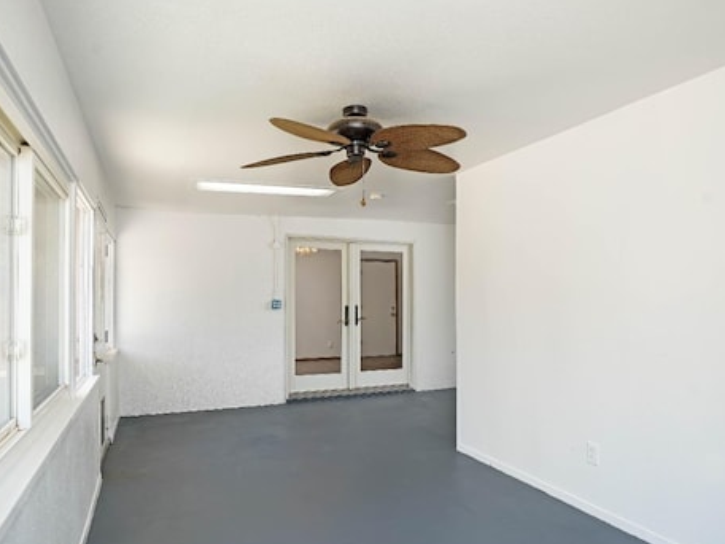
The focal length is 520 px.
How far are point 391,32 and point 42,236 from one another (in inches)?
68.1

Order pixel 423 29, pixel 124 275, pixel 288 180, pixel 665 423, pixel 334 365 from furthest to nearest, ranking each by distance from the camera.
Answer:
pixel 334 365 > pixel 124 275 > pixel 288 180 > pixel 665 423 > pixel 423 29

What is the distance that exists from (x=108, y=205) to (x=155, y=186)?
0.49 meters

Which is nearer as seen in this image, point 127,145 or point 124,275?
point 127,145

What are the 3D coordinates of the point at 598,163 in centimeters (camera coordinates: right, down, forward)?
(140, -64, 311)

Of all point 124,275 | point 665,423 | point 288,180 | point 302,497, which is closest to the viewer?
point 665,423

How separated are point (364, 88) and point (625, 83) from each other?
1.30 meters

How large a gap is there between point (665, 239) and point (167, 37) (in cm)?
255

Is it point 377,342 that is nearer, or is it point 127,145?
point 127,145

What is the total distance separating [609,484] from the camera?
293 centimetres

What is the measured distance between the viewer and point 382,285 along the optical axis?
714 centimetres

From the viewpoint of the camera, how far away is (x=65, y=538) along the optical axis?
7.20 ft

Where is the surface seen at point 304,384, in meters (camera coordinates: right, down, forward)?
(-0.75, 1.46, 6.65)

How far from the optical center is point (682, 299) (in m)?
2.60

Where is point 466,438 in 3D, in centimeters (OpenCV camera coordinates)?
(87, 139, 425)

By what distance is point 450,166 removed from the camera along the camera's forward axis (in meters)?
2.91

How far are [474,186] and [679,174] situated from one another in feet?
5.71

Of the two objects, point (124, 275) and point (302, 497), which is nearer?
point (302, 497)

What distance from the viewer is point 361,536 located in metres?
2.79

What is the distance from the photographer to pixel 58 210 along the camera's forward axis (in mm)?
2560

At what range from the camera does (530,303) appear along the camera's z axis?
360cm

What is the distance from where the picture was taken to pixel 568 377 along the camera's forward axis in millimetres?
3245

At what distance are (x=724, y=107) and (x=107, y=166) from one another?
402 cm
